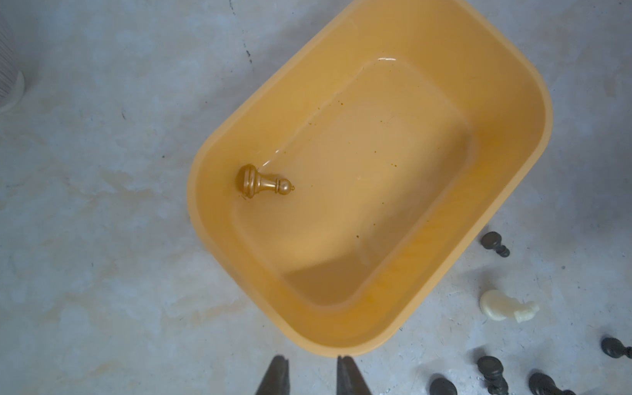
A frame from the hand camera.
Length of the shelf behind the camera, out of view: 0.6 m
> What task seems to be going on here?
Chess pieces seem to be being moved into or out of a plastic bin.
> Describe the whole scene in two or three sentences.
A yellow-orange plastic bin sits on a pale, marbled surface with a single gold-coloured chess piece lying inside it. Several dark chess pieces and one cream-coloured piece lie outside the bin at the lower right. Two dark gripper fingers show at the bottom edge, and part of a whitish ribbed object is visible at the upper left.
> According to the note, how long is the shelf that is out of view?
0.6 m
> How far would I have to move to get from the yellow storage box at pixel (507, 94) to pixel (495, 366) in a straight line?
19.9 centimeters
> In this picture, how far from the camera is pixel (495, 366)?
20.5 centimeters
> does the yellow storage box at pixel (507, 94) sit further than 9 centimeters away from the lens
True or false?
true
